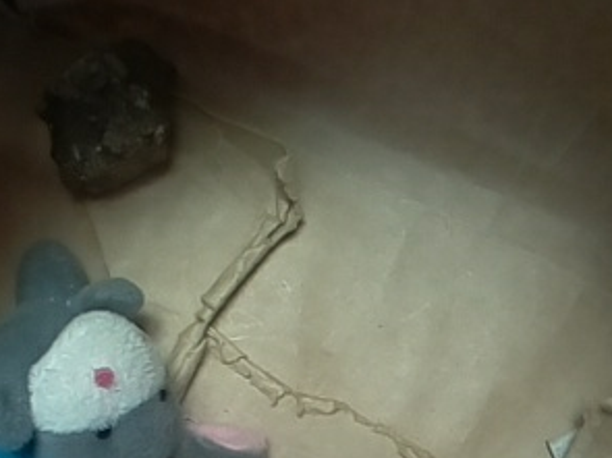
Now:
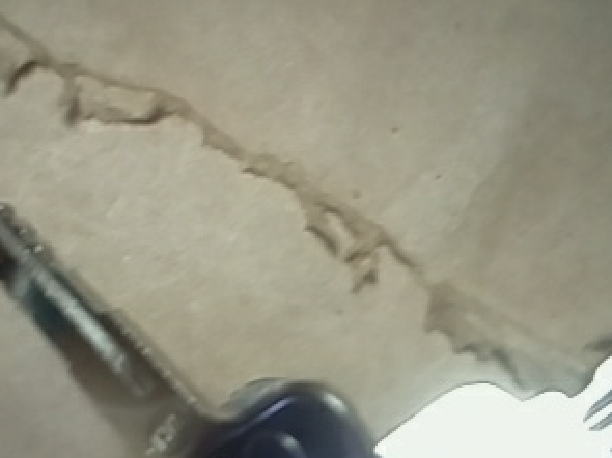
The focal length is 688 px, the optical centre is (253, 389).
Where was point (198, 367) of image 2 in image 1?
out of view
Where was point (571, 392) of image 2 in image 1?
out of view
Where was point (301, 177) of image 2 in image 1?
[395, 433]
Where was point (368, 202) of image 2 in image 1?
[422, 442]
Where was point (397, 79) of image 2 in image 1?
[432, 390]
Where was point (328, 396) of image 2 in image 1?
out of view
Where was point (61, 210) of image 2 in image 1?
[299, 451]
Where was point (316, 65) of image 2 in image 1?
[399, 386]
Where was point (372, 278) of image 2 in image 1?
out of view
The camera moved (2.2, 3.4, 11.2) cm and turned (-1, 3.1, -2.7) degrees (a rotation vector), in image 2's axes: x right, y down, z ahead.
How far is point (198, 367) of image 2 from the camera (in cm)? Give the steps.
In image 1: out of view, so can't triangulate
Estimated depth ≈ 7.4 cm
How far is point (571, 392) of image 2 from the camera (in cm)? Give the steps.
In image 1: out of view, so can't triangulate
Estimated depth ≈ 7.4 cm
